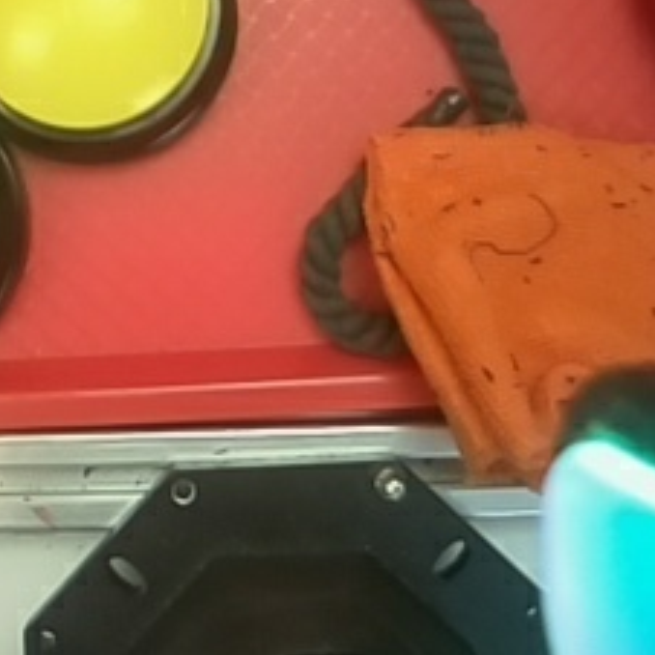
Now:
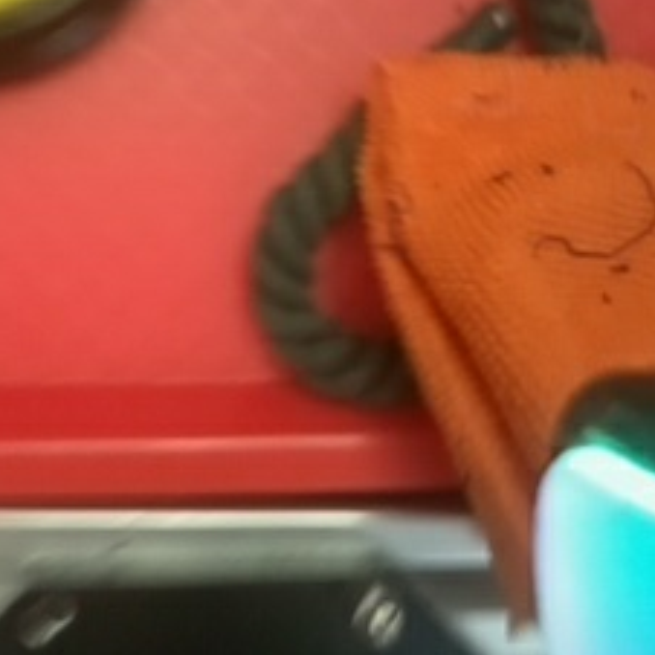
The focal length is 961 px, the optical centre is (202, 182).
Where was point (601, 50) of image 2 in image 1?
[522, 116]
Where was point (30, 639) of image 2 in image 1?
[171, 508]
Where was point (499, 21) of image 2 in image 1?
[454, 101]
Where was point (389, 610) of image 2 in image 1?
[398, 482]
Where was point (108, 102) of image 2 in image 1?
[198, 167]
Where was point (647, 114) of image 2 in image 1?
[550, 158]
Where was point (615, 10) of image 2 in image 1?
[537, 85]
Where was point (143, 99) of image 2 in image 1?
[220, 164]
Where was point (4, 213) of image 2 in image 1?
[134, 243]
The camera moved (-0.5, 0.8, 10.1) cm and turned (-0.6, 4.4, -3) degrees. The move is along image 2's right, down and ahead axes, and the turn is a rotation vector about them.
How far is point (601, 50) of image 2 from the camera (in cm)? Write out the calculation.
Same point in image 1: (522, 116)
Lens distortion: small
Without the rotation = (522, 116) rotated by (0.6, -4.4, 3) degrees = (445, 122)
Disparity in x = 445 - 601 = -156 px
Pixels from centre = 445 - 202 = 243 px
Depth = (focal length × move right - pixels from centre × move ahead) / disparity = (961 × (-0.5) - 243 × 10.1) / (-156) = (-480.5 - 2454.3) / (-156) = -2934.8 / (-156) = 18.8 cm
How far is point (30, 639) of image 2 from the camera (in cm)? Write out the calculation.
Same point in image 1: (171, 508)
Lens distortion: too large to triangulate
Depth ≈ 16.9 cm
